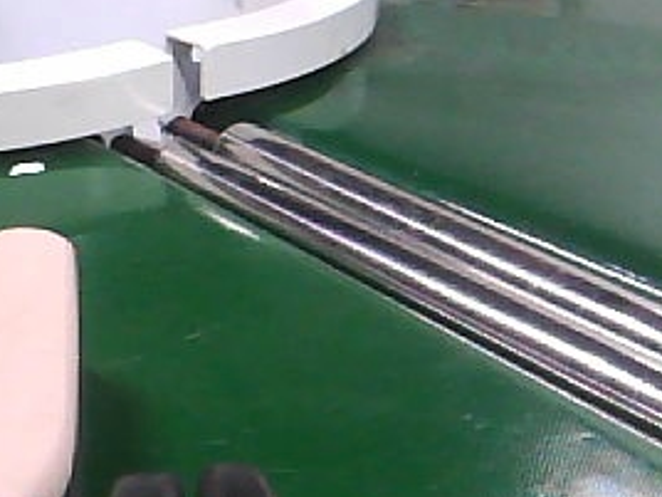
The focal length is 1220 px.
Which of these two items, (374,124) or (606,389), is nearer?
(606,389)

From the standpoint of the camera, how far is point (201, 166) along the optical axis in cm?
62.4

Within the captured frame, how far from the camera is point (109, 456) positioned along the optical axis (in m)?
0.396

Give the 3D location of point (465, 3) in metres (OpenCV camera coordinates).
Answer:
(0.103, -0.190, 0.968)

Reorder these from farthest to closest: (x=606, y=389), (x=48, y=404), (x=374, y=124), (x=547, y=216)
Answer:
(x=374, y=124), (x=547, y=216), (x=606, y=389), (x=48, y=404)

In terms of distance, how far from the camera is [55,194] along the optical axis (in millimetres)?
578

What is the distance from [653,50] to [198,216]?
430 mm

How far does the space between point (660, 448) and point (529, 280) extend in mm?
124

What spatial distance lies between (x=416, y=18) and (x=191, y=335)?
1.678ft

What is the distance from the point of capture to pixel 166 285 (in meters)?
0.504

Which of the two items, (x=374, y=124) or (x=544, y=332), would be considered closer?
(x=544, y=332)

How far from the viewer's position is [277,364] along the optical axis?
0.455 metres

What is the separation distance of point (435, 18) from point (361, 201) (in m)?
0.365

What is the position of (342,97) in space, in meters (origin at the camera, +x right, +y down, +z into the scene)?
(0.007, -0.093, 0.756)

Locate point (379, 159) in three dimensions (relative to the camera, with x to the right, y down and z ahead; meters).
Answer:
(0.026, -0.048, 0.668)

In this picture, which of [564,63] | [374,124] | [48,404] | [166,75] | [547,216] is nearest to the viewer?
[48,404]

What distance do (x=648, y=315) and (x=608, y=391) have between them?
0.069 m

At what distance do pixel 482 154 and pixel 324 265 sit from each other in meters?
0.179

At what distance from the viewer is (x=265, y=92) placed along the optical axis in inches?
29.72

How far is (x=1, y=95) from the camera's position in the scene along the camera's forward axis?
0.594m

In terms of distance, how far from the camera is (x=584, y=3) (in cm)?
98.3

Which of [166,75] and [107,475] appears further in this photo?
[166,75]

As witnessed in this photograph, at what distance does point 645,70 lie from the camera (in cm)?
83.0
